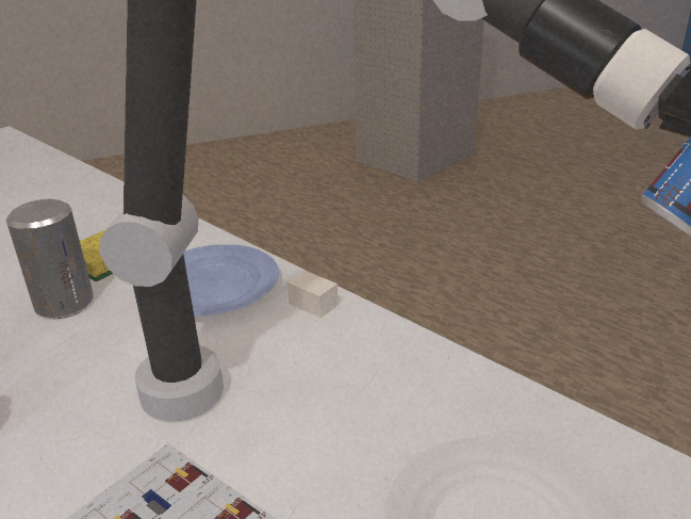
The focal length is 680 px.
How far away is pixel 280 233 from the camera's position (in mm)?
2636

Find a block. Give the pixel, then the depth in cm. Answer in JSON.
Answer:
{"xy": [312, 293], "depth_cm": 74.8}

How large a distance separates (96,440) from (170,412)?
69 millimetres

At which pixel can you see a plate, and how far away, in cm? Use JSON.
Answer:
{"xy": [228, 277], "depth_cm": 82.8}

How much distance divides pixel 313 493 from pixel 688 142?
38.2 centimetres

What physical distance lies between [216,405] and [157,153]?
256 millimetres

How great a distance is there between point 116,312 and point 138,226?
0.939 ft

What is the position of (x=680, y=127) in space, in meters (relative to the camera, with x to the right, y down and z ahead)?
(0.245, -0.096, 0.498)

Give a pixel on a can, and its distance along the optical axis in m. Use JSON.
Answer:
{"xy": [50, 258], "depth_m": 0.728}

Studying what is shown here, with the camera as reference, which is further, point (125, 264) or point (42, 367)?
point (42, 367)

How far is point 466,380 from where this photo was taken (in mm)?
660

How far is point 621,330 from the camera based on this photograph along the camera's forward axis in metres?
2.048

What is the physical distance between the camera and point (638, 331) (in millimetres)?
2041

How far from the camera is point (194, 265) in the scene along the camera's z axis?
0.849m

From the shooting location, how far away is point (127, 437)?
23.93 inches

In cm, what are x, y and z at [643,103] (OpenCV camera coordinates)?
(19.8, -10.4, 45.5)

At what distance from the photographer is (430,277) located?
233.4 cm

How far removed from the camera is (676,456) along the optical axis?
572 millimetres
